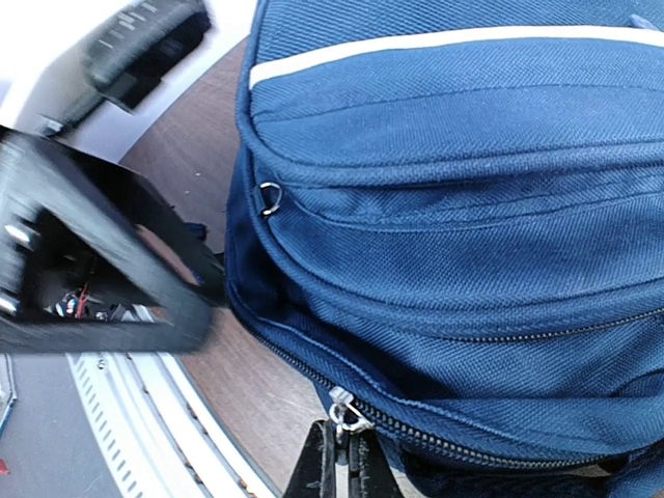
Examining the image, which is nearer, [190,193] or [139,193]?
[139,193]

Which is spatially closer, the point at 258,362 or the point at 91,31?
the point at 91,31

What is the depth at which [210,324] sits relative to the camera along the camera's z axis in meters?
0.09

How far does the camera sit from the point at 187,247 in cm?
15.1

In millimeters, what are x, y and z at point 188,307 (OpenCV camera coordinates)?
(-42, 17, 92)

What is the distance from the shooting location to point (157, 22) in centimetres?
9.7

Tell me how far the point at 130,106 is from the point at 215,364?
0.610ft

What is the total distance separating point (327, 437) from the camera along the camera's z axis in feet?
0.26

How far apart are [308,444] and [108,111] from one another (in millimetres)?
565

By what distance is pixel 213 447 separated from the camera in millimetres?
209

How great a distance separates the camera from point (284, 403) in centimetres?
21.0

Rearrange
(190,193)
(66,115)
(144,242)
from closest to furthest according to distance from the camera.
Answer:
(144,242) → (66,115) → (190,193)

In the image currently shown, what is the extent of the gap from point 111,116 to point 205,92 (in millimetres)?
169

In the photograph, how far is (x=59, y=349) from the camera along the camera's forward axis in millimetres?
78

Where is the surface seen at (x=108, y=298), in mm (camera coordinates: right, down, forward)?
(-111, 25, 146)

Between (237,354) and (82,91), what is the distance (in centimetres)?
19.3

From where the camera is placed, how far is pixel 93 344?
83 mm
